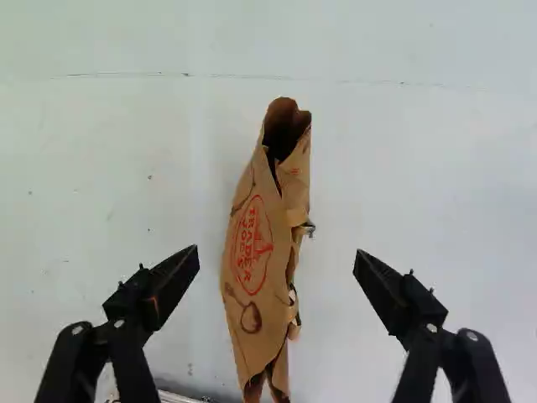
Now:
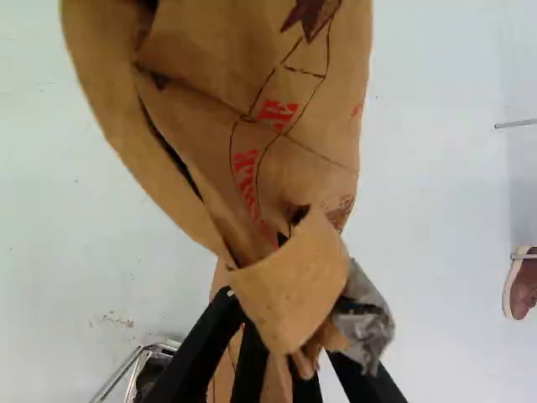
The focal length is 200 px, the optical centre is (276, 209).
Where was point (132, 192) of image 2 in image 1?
[96, 206]
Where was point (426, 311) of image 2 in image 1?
hidden
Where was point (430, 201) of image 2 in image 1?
[464, 213]
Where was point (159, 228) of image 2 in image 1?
[131, 250]
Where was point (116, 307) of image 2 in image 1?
hidden
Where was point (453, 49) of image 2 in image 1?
[492, 25]
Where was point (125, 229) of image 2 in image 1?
[90, 251]
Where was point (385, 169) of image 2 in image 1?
[411, 173]
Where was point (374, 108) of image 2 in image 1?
[399, 97]
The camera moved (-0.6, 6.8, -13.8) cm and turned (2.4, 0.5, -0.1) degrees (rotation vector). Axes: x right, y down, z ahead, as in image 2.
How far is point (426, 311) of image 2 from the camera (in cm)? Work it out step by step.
Same point in image 1: hidden, so can't triangulate
Estimated depth ≈ 75.8 cm
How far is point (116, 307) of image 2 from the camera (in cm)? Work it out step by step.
Same point in image 1: hidden, so can't triangulate
Estimated depth ≈ 64.9 cm
